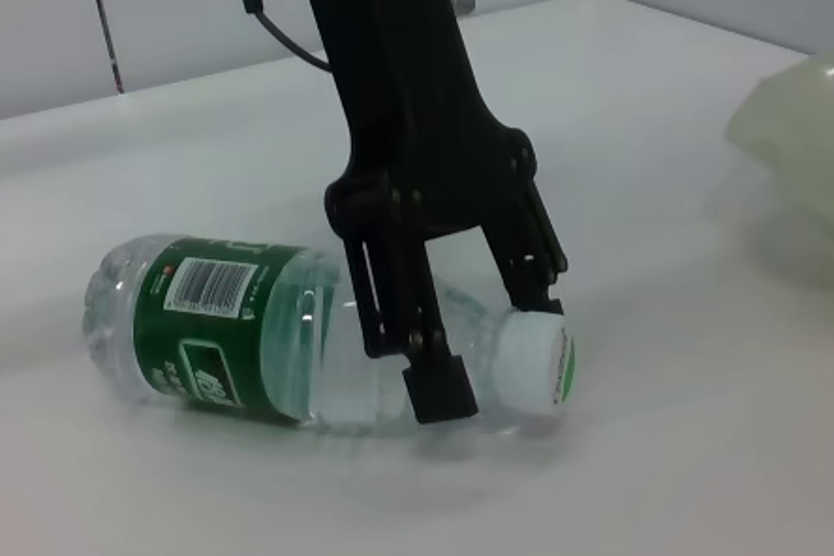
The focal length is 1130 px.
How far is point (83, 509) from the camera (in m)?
0.38
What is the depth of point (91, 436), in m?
0.42
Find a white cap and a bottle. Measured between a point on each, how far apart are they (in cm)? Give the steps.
White cap: pixel (538, 355), depth ≈ 35.6 cm
Bottle: pixel (237, 327), depth ≈ 38.7 cm
Difference in the image plane ≈ 9.8 cm
Depth difference = 38.7 - 35.6 = 3.1 cm
Straight-line distance = sqrt(difference in the image plane^2 + depth difference^2) = sqrt(9.8^2 + 3.1^2) = 10.3 cm
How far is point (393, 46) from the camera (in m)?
0.34
